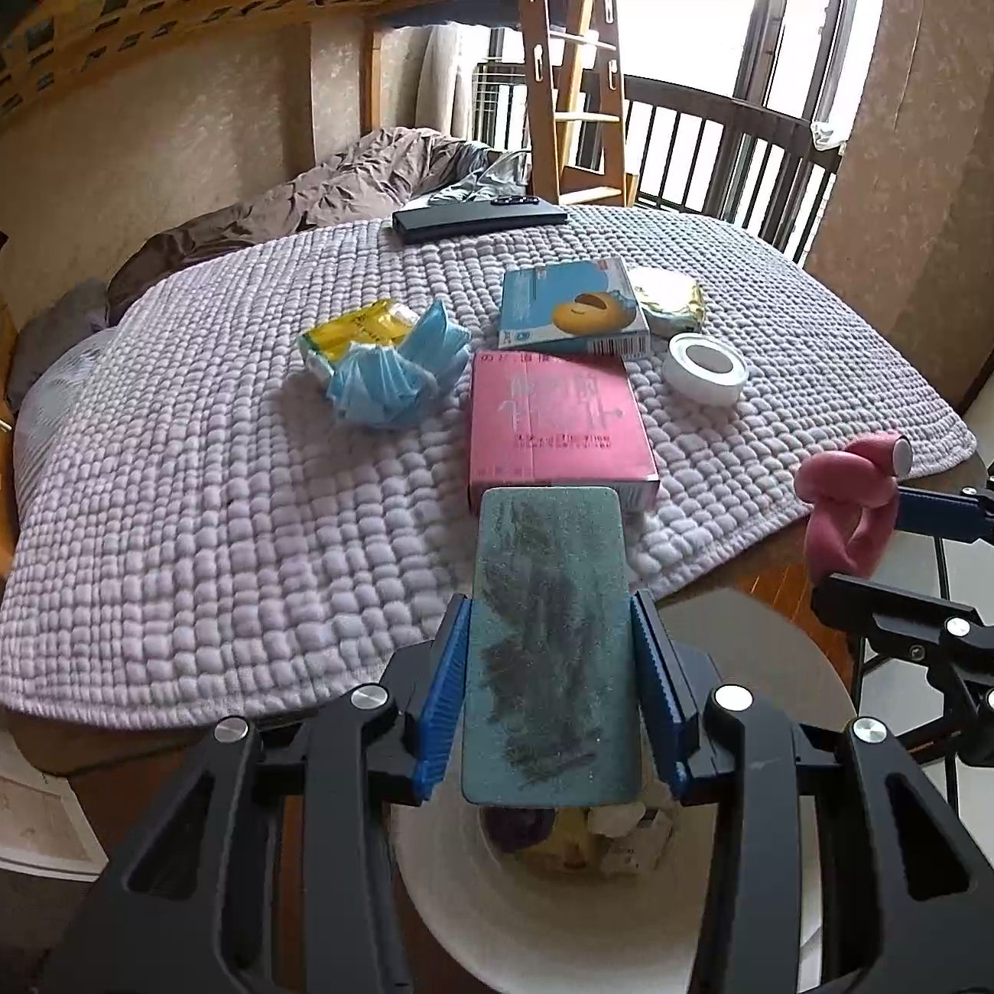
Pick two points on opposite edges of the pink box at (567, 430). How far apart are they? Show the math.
Physical span ≈ 7.6 cm
Edges: (468, 428), (646, 432)
Span in the image = √((646 − 468)² + (432 − 428)²) = 178 px
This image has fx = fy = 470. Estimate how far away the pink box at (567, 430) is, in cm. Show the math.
Distance = focal length × physical span / span in the image = 470 × 7.6 / 178 = 20.1 cm
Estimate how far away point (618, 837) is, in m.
0.348
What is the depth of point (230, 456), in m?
0.194
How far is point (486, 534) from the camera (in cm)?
12.4
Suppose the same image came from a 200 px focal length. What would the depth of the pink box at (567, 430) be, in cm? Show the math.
Distance = focal length × physical span / span in the image = 200 × 7.6 / 178 = 8.5 cm
